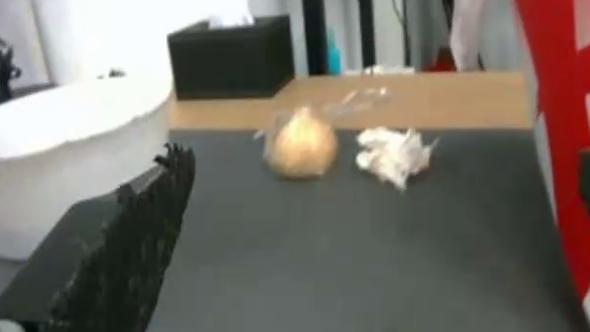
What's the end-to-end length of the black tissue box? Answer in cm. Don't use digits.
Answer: Twenty-two centimetres.
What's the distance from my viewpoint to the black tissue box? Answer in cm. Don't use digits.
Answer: Eighty-five centimetres.
